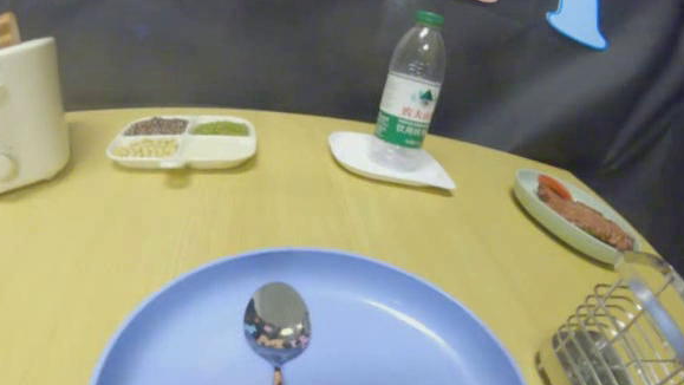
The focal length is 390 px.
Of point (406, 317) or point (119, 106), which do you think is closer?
point (406, 317)

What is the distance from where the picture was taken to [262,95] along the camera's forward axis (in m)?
0.689

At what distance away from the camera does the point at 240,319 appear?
184mm

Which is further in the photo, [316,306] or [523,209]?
[523,209]

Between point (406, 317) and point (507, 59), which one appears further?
point (507, 59)

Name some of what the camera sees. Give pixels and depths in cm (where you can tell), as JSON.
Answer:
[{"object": "spoon", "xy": [278, 353], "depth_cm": 16.7}, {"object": "wire cutlery holder", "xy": [617, 371]}, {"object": "water bottle", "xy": [409, 97]}, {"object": "divided snack tray", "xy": [183, 142], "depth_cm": 38.2}]

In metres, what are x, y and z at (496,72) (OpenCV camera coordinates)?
(0.312, -0.298, 0.709)

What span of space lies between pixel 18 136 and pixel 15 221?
0.289ft

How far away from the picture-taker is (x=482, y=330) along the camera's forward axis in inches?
7.48

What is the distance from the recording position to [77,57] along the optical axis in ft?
1.855

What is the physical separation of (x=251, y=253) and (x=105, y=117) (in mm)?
455

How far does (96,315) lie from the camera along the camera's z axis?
0.173 metres

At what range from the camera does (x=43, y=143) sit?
0.271 meters

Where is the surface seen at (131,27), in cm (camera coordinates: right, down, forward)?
(-34.2, -37.5, 56.8)

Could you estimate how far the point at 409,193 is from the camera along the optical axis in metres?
0.422

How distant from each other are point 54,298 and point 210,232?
0.125 m

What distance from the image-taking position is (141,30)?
1.886 feet

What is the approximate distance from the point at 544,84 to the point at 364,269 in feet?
2.425
